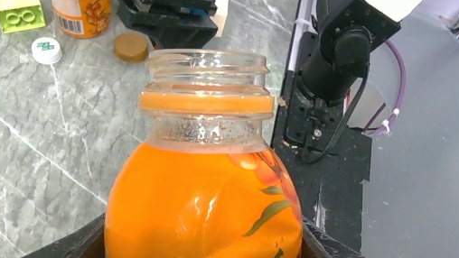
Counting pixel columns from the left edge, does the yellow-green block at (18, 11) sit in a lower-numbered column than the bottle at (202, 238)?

yes

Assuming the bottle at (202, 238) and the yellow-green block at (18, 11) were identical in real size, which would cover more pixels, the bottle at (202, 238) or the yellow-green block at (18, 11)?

the bottle

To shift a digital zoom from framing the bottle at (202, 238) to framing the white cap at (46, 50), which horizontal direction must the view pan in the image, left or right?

left

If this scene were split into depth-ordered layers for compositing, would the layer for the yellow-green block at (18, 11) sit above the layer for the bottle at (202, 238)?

no

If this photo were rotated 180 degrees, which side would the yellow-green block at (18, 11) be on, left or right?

right

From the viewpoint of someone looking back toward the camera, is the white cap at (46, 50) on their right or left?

right

